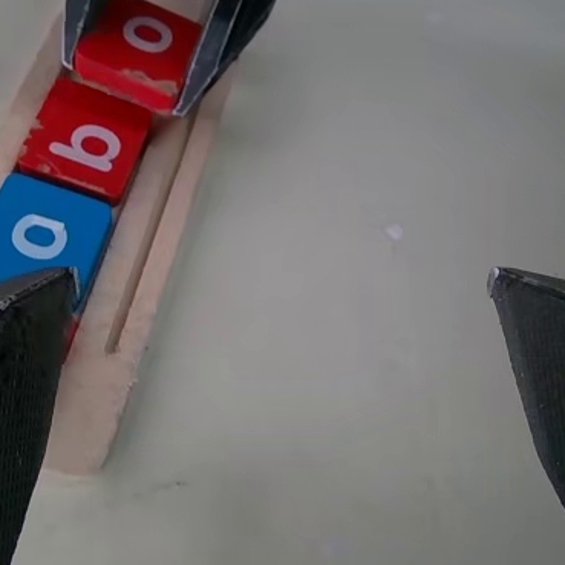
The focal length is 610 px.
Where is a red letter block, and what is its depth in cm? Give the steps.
Position in the image: (140, 49)
Endpoints: (92, 31), (186, 71)
Span in the image = √((186 − 92)² + (71 − 31)²) = 102 px
Real span ≈ 2.9 cm
Distance = focal length × real span ÷ span in the image = 610 × 2.9 ÷ 102 = 17.3 cm
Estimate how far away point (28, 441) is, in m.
0.08
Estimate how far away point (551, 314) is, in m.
0.08
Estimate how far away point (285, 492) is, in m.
0.16
